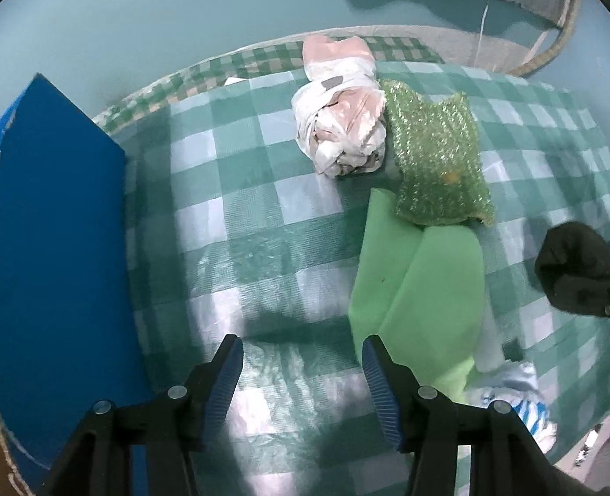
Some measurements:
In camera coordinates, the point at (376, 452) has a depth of 4.8 inches.
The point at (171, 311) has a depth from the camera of 5.8 inches.
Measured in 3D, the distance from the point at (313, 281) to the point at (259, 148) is 3.8 inches.
